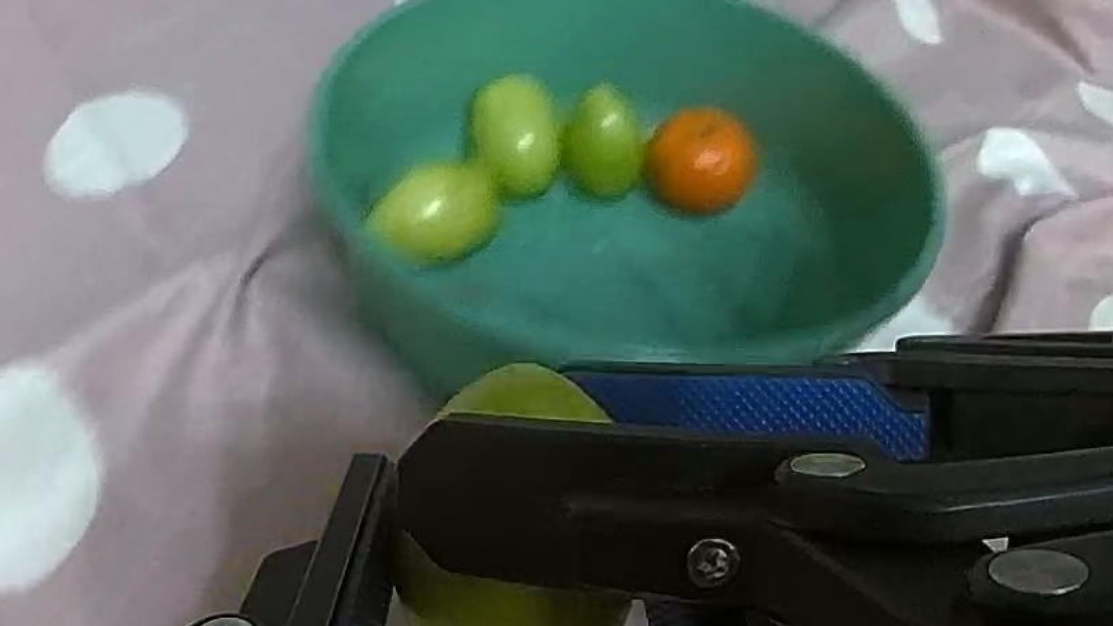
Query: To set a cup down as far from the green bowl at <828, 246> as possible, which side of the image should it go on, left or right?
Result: left
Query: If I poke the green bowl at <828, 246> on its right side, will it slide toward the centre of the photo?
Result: yes
